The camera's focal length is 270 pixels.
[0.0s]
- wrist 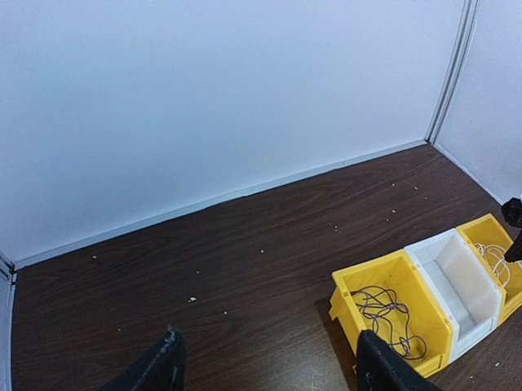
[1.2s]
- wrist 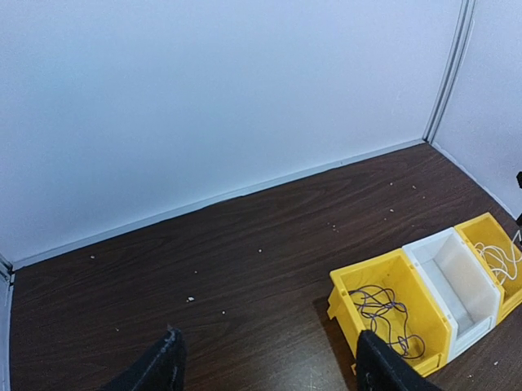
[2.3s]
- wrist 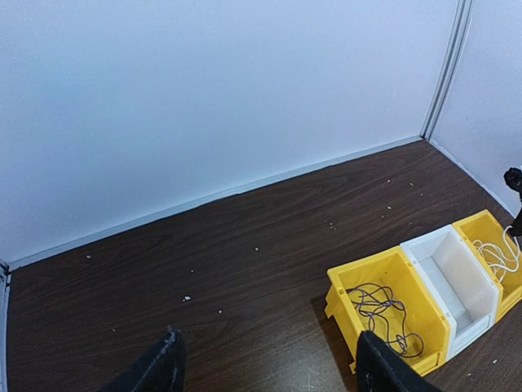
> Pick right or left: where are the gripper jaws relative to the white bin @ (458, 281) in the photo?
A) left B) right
A) left
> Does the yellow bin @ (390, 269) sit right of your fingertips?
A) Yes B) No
A) Yes
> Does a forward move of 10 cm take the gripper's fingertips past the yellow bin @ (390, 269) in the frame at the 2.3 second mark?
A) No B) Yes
A) No
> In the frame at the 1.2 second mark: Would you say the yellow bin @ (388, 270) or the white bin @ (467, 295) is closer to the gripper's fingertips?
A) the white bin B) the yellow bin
B) the yellow bin
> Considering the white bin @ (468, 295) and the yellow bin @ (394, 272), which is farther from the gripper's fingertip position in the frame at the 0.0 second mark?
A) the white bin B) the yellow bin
A) the white bin
